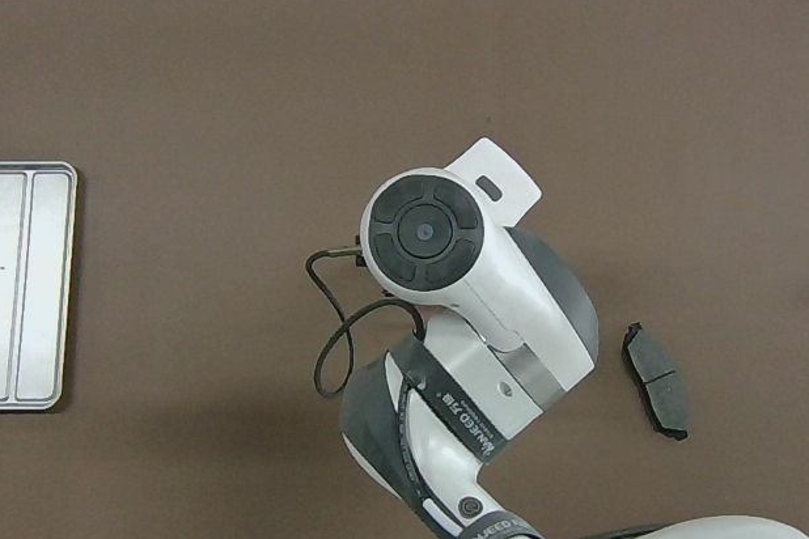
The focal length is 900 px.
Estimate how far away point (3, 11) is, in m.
0.921
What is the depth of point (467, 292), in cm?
53.4
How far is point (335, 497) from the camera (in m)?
0.849
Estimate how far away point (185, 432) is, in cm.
85.7
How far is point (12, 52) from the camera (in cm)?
90.7
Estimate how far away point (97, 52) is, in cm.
90.4
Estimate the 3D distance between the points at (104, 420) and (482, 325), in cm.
48.3
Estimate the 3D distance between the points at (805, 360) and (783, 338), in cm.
3.0
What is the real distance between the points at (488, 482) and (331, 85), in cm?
42.2
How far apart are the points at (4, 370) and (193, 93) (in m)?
0.323
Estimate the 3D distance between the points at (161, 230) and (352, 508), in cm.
33.1
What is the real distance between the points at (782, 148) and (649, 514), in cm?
38.5
